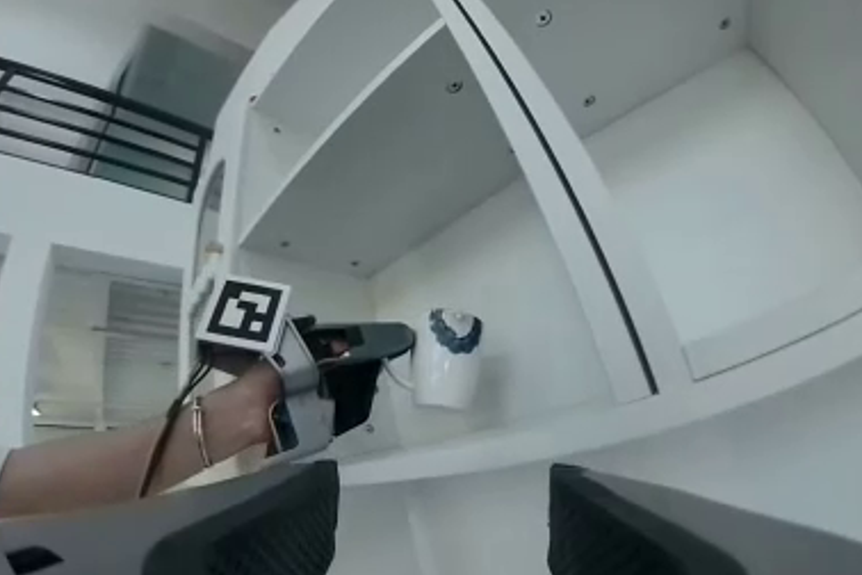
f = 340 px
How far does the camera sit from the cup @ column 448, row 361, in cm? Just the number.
32.3
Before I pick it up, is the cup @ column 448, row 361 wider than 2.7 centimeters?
Yes
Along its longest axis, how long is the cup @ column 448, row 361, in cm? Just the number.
9.5
